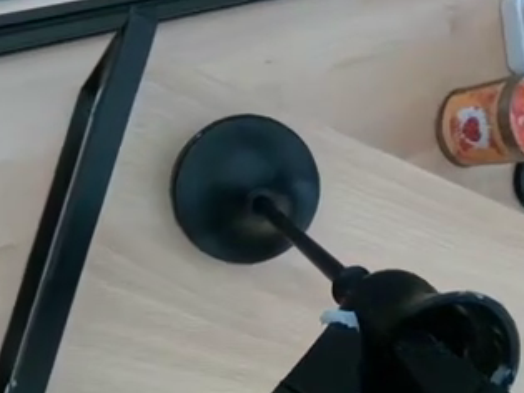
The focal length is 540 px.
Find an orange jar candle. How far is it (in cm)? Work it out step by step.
Location: (503, 117)
Edge pixels: (498, 82), (506, 161)
Span in the image = √((506 − 498)² + (161 − 82)²) = 79 px
Real span ≈ 6.8 cm
Depth = focal length × real span / span in the image = 540 × 6.8 / 79 = 46.5 cm
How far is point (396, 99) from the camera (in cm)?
48.7
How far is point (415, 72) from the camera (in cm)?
49.5
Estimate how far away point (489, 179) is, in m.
0.552
